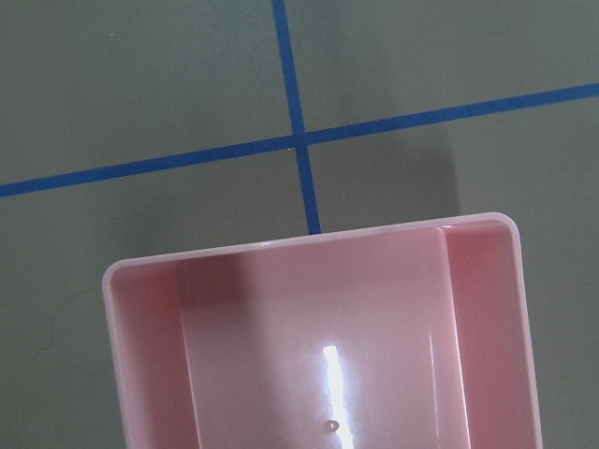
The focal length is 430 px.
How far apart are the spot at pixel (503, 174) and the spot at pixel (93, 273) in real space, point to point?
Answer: roughly 35 centimeters
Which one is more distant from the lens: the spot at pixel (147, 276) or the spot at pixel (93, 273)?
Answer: Farther: the spot at pixel (93, 273)
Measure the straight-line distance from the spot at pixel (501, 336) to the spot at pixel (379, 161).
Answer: Looks like 16 centimeters.
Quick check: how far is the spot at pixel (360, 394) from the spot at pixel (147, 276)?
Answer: 20 centimeters or so.
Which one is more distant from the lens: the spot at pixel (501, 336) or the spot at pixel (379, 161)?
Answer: The spot at pixel (379, 161) is the farther one.
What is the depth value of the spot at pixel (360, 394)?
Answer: Approximately 36 centimeters.
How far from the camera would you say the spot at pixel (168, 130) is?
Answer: It's 36 centimeters away.
